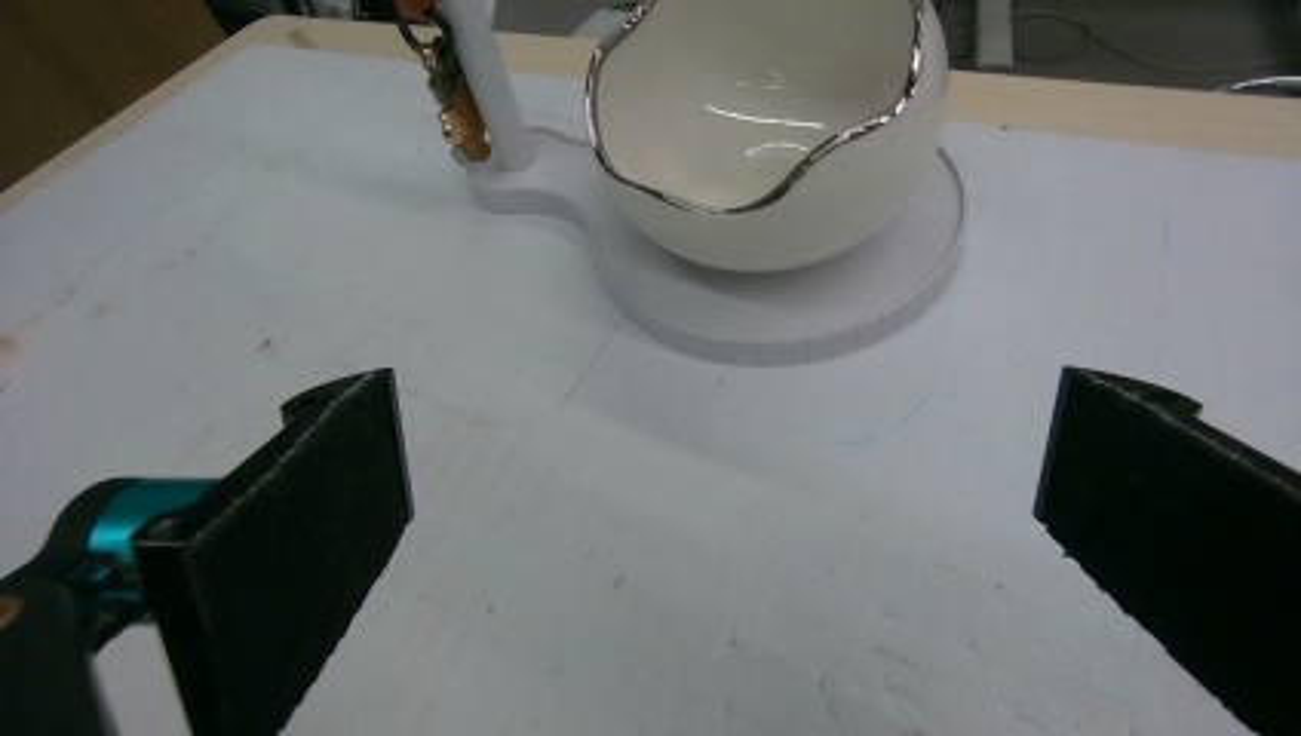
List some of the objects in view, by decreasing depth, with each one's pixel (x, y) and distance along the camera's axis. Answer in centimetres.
brown keychain: [461, 121]; 33.6 cm
white ceramic bowl: [744, 136]; 30.1 cm
white plastic stand: [857, 299]; 26.4 cm

